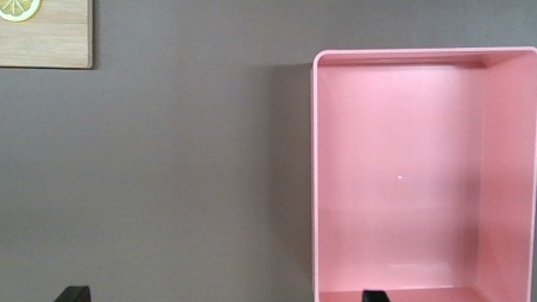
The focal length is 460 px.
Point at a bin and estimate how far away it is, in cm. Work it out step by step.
Location: (525, 189)
Opposite edges: (313, 194), (535, 194)
Apparent span = 535 - 313 = 222 px
Real span ≈ 25.1 cm
Distance = focal length × real span / apparent span = 460 × 25.1 / 222 = 52.0 cm
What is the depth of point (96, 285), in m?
0.601
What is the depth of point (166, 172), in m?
0.586
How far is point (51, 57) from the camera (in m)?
0.556
